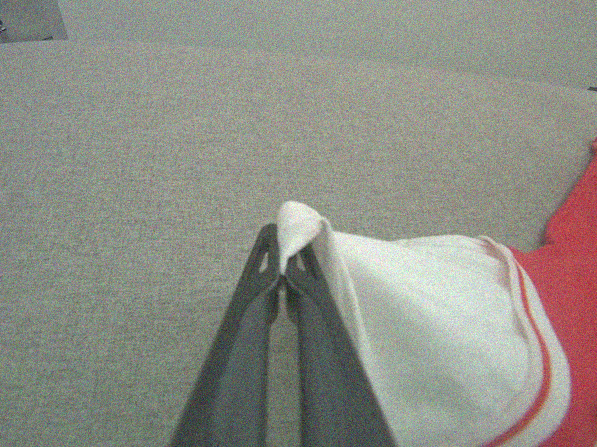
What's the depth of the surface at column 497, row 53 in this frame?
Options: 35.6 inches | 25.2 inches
25.2 inches

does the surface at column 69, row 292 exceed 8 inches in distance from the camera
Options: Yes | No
No

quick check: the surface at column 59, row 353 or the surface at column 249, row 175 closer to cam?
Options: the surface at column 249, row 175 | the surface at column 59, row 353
the surface at column 59, row 353

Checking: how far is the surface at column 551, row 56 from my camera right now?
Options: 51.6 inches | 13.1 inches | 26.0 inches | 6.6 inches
26.0 inches

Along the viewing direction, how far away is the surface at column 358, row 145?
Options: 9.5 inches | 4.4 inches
9.5 inches

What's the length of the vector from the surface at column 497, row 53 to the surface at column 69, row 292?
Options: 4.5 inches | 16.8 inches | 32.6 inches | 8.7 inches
32.6 inches

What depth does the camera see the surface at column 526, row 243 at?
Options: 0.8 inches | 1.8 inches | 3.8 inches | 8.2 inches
8.2 inches

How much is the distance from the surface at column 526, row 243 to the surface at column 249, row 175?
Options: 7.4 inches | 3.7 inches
7.4 inches

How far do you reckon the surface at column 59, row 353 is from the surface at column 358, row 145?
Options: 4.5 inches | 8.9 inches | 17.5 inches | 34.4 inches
8.9 inches

